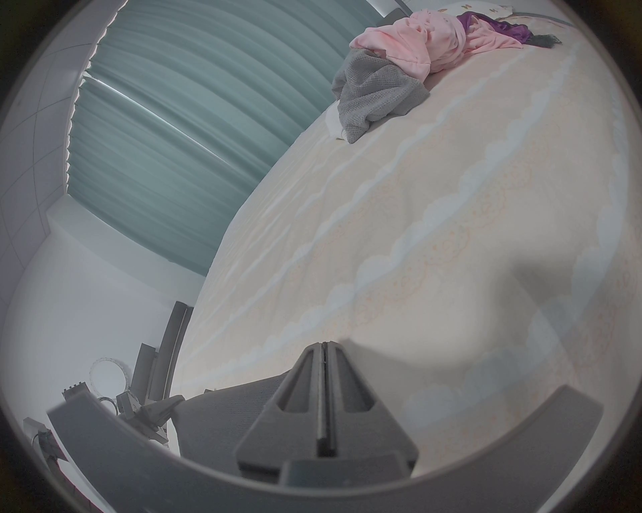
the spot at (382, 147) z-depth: 0.163 m
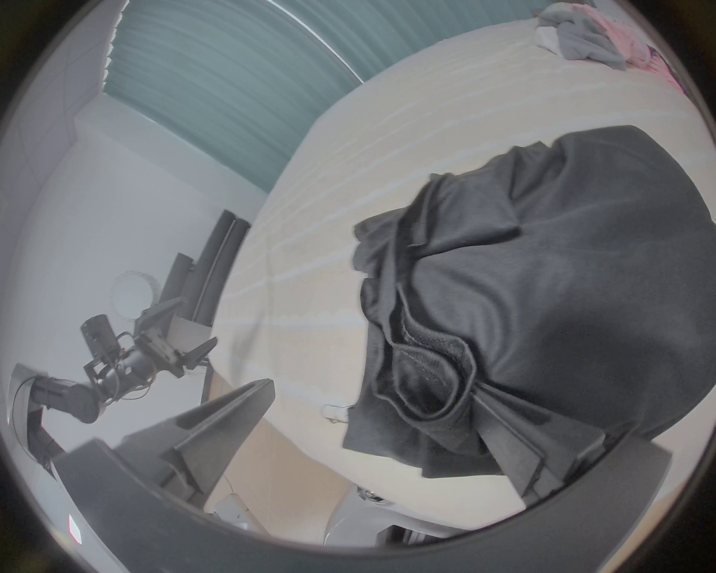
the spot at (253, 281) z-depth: 0.401 m
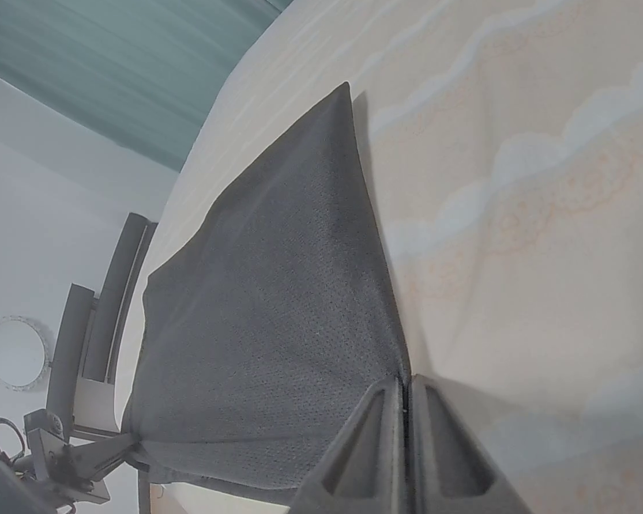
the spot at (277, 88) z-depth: 0.365 m
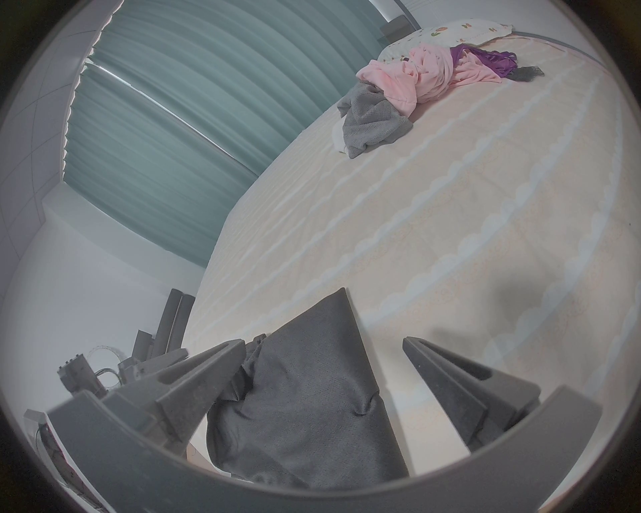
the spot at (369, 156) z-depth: 0.283 m
